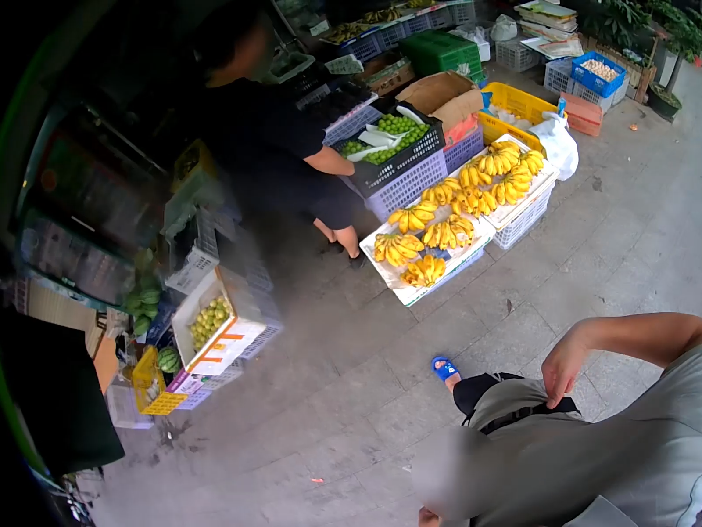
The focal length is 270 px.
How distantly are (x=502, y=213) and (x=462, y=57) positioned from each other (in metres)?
1.187

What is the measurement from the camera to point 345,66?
4.711ft

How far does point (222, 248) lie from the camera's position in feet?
5.388

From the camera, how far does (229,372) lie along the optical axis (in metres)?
1.747

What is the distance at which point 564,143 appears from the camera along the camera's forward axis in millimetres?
1122

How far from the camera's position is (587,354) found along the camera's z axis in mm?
953

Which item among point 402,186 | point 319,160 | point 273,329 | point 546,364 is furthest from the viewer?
point 273,329

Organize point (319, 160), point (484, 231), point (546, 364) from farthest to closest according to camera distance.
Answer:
point (484, 231), point (319, 160), point (546, 364)

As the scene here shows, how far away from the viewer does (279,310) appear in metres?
1.882

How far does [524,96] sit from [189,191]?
260.8 cm

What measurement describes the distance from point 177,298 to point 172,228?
48.6 cm

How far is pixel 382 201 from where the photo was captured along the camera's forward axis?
4.339 feet

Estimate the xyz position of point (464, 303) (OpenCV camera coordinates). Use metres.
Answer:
(0.621, 0.225, 1.391)

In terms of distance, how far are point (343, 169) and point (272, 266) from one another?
1.219 m

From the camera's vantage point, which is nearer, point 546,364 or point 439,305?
point 546,364

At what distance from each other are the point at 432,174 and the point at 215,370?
5.771 ft

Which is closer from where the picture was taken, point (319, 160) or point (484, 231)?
point (319, 160)

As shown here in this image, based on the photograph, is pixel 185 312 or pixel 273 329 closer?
pixel 185 312

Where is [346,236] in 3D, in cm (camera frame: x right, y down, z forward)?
(-2.4, -15.1, 150.8)

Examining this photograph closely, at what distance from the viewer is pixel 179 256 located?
1.593m

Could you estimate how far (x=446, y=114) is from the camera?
124.4 cm

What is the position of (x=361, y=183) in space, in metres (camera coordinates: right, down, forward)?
(0.044, -0.363, 1.195)

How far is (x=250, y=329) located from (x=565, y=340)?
146.6cm
